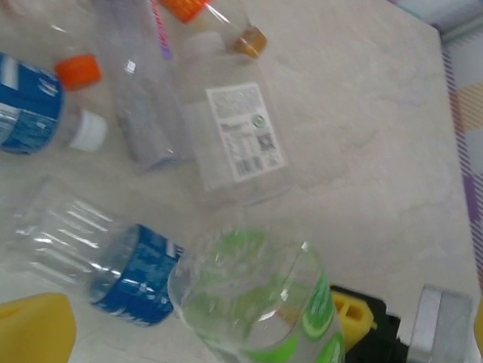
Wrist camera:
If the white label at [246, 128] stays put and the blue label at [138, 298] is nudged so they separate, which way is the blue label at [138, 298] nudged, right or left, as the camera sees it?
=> left
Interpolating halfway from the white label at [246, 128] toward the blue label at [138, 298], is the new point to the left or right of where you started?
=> left
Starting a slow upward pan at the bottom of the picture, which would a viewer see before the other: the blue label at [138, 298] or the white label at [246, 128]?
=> the blue label
